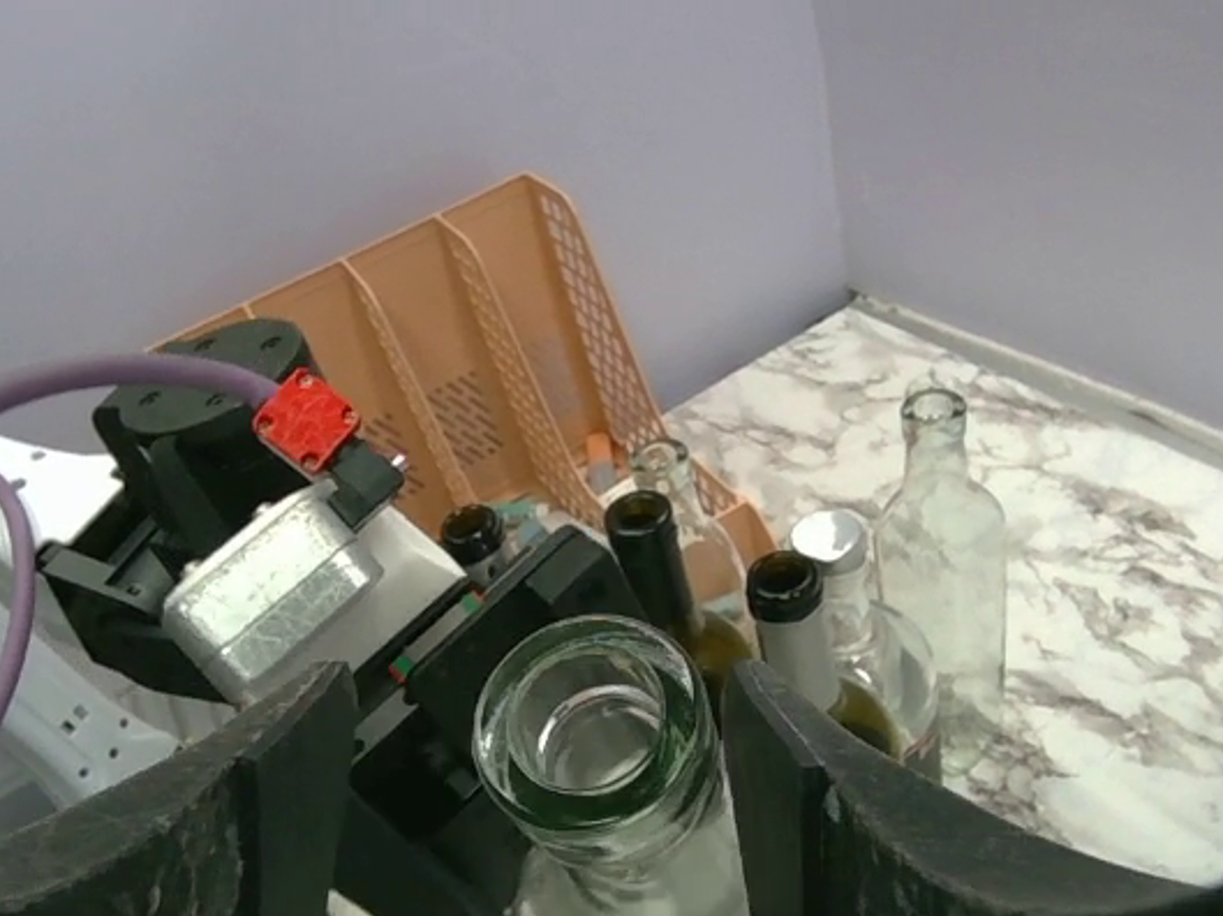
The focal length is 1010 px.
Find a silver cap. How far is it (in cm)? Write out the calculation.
Location: (835, 521)
Edges: (789, 543), (868, 543)
Size in pixels = 868 − 789 = 79 px
Actual size ≈ 3.5 cm
Distance = focal length × actual size / size in pixels = 1010 × 3.5 / 79 = 44.7 cm
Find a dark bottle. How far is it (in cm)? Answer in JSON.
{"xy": [787, 581], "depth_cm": 37.0}
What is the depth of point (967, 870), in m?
0.07
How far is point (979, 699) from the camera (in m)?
0.59
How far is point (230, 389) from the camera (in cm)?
27.0
